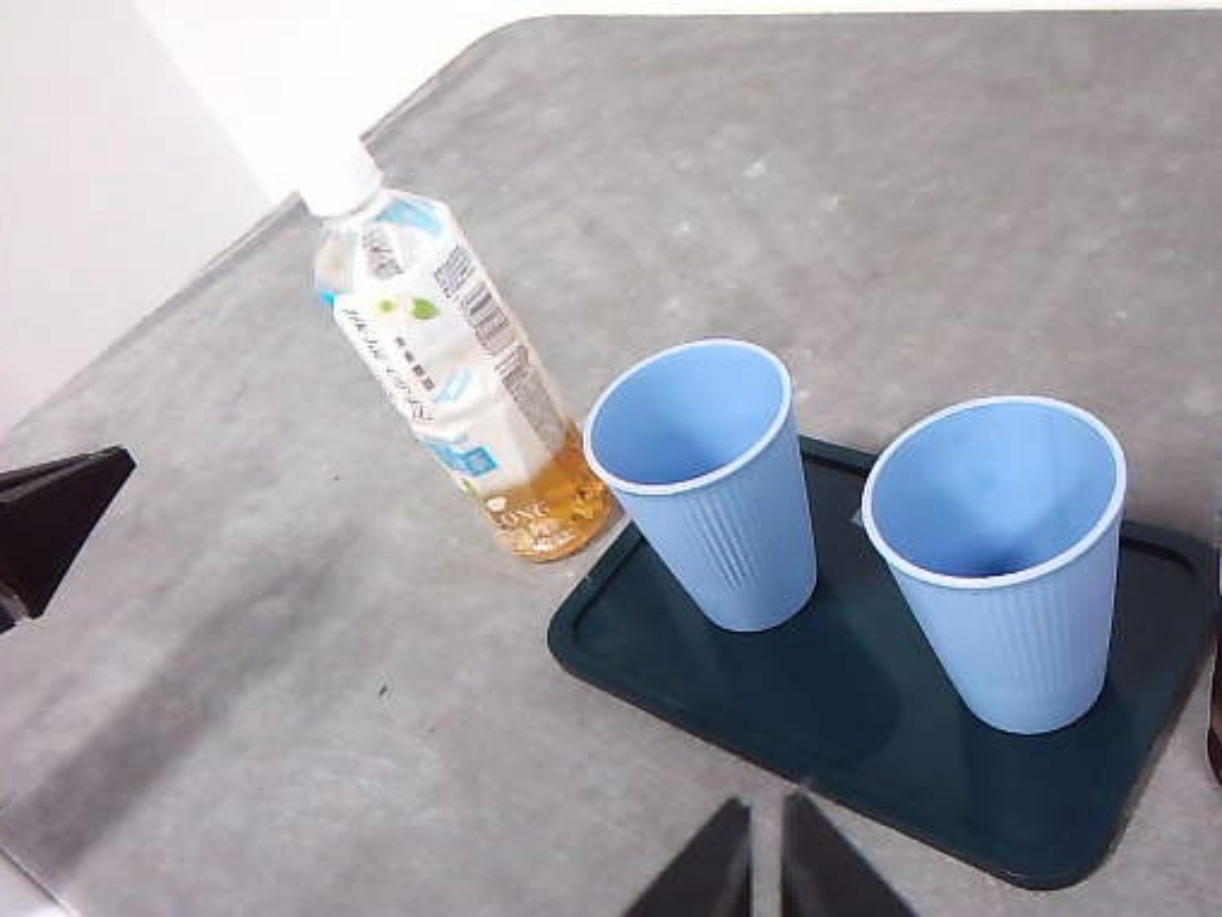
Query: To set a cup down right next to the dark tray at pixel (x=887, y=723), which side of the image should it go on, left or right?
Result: right
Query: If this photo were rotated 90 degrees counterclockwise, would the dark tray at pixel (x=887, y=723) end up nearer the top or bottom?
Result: top
